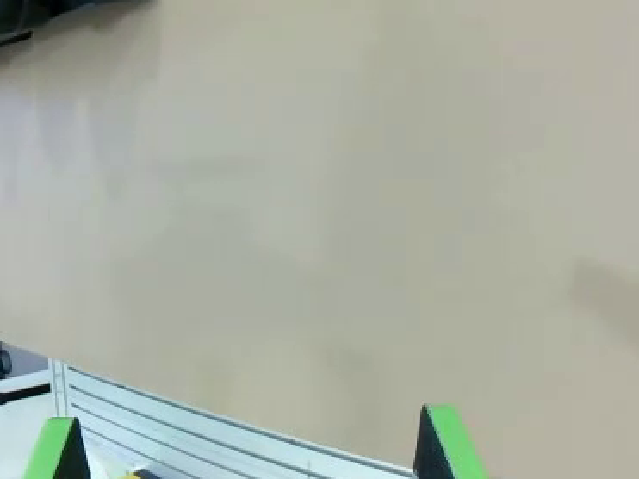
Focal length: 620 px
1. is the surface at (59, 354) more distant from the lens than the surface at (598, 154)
yes
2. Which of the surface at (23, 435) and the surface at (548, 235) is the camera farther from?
surface at (23, 435)
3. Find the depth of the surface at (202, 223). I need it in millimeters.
495
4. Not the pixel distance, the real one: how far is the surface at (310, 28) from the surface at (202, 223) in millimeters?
178
